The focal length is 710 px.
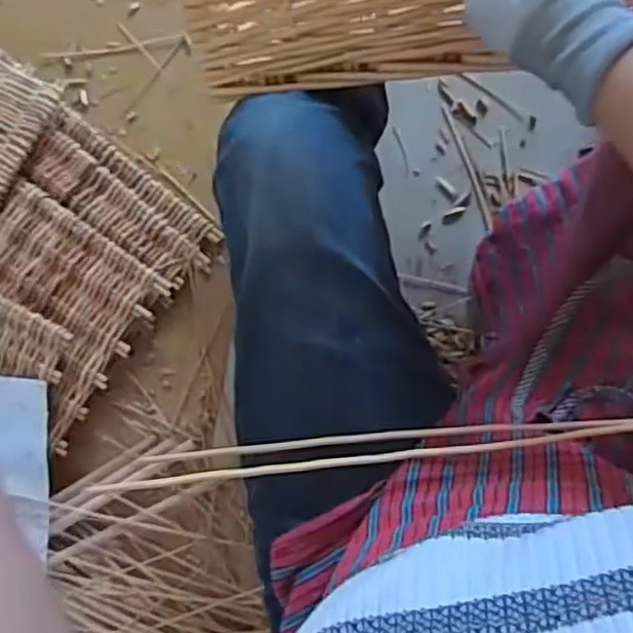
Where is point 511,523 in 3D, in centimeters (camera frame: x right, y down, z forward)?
(9.2, 9.8, 32.6)

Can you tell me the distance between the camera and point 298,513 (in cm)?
52.6

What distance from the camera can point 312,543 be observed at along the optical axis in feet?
1.64

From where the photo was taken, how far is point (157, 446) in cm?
95.6

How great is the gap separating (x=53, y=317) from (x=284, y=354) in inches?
21.80

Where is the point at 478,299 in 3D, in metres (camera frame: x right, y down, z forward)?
(0.206, -0.018, 0.894)

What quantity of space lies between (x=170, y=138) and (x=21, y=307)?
0.30m

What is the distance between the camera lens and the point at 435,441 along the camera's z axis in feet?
1.69

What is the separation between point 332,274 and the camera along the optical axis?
476 millimetres

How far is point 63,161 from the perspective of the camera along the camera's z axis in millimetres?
952

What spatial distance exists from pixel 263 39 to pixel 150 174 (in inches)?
19.65

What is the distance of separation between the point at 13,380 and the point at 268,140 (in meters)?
0.62

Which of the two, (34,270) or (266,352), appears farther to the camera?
(34,270)

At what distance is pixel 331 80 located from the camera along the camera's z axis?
1.752ft

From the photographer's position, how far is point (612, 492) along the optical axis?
428 mm

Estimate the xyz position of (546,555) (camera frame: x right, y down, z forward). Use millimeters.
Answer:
(98, 102, 292)

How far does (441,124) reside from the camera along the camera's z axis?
925mm

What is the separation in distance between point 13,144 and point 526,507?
2.651 ft

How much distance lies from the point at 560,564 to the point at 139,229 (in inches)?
30.50
